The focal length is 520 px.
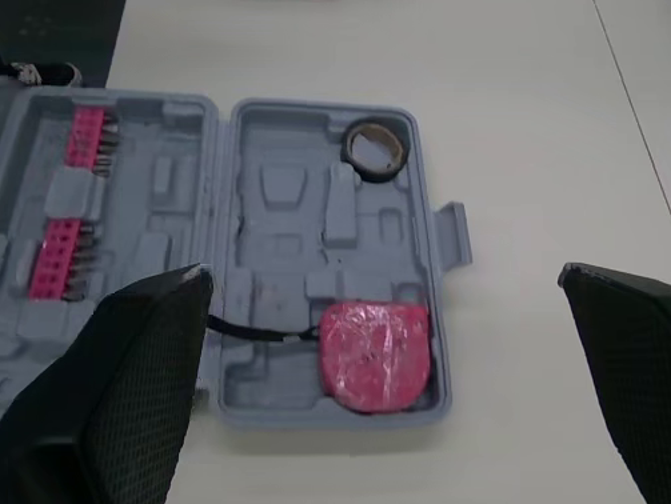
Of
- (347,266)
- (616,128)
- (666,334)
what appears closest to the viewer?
(666,334)

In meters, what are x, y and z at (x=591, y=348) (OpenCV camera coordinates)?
(0.045, 0.017, 0.092)

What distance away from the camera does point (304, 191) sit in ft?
1.044

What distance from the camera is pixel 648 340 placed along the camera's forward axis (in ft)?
0.242

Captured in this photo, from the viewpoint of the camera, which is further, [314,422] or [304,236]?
[304,236]

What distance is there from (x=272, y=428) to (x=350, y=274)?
91 millimetres

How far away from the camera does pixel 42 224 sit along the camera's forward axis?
28.1 cm

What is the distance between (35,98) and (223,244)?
0.473 feet

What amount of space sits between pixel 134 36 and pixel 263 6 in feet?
0.325

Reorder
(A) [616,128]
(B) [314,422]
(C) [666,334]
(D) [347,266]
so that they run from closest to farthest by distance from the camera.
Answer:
(C) [666,334]
(B) [314,422]
(D) [347,266]
(A) [616,128]

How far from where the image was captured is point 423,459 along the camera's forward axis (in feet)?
0.869

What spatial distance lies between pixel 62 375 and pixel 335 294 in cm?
22.4

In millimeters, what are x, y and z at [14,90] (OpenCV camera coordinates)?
(-205, -104, 334)

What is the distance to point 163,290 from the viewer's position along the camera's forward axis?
0.265 feet

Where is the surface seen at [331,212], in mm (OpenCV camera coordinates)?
(-2, -23, 306)

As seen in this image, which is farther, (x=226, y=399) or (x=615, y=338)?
(x=226, y=399)

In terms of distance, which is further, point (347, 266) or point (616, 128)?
point (616, 128)

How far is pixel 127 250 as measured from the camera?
0.935ft

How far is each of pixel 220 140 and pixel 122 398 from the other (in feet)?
0.883

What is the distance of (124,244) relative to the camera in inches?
11.27

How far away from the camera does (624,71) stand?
42.6 cm

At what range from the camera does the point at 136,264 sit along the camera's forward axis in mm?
280

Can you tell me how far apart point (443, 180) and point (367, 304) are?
0.121 meters
